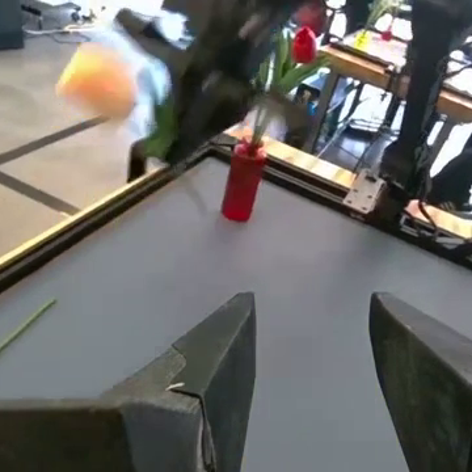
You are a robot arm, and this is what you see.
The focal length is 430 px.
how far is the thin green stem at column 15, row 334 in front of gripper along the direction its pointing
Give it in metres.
0.275

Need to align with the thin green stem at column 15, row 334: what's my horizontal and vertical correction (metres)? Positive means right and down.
[-0.277, 0.183]

